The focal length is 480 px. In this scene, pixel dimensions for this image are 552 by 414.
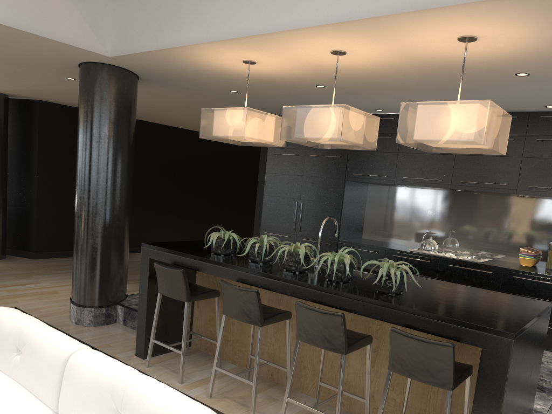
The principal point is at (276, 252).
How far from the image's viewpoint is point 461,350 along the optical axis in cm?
316

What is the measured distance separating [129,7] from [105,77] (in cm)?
80

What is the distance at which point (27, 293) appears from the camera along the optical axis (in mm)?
6188

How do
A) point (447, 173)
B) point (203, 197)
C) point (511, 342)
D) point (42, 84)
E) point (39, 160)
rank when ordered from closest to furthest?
point (511, 342)
point (447, 173)
point (42, 84)
point (39, 160)
point (203, 197)

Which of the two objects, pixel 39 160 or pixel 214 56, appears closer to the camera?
pixel 214 56

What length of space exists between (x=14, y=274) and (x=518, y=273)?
685 cm

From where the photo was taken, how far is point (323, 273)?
3626mm

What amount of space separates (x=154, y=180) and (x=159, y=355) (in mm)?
6316

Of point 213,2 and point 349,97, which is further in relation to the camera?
point 349,97

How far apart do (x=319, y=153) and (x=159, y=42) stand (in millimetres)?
3164

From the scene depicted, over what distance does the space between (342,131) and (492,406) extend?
1.96 metres

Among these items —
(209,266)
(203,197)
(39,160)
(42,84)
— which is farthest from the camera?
(203,197)

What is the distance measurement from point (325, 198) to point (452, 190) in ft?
5.48

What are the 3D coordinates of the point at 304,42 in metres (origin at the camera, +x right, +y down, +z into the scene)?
(0.21, -1.52, 3.44)

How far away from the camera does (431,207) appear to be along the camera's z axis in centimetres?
648

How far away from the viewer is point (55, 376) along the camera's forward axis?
2.37m

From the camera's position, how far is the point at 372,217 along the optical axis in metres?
7.03

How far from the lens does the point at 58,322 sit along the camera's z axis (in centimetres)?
519

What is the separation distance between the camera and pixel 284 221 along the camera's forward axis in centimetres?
717

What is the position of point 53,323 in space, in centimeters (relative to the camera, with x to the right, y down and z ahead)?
(-240, 76, 514)

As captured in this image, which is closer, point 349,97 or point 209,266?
point 209,266

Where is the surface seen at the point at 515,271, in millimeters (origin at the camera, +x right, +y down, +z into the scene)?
(2640, 213, 5244)

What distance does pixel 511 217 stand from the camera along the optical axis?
5.87m
